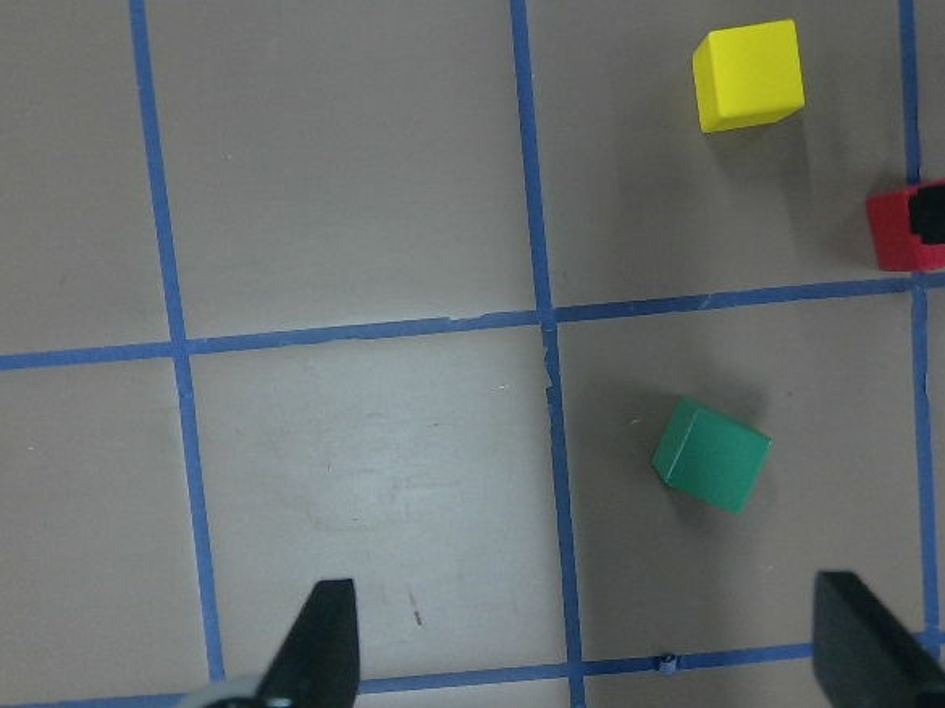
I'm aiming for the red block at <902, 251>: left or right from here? I'm going with right.
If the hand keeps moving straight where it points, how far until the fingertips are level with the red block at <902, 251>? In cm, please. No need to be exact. Close to 30cm.
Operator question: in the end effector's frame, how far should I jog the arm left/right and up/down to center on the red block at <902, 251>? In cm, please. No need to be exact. You'd move 21cm to the right and 7cm up.
